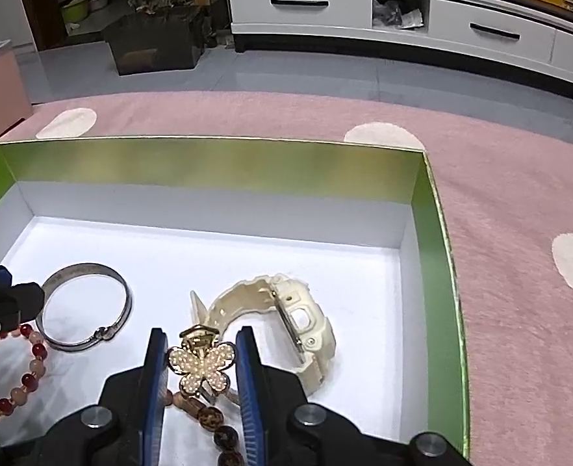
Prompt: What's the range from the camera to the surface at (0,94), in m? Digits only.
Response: 0.357

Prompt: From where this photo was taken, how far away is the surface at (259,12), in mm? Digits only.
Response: 1504

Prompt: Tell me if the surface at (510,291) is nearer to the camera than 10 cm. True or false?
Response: false

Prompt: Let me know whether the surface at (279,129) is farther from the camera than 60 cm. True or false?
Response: false

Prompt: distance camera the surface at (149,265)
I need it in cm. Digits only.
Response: 23.6

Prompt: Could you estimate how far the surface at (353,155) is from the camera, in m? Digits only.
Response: 0.203

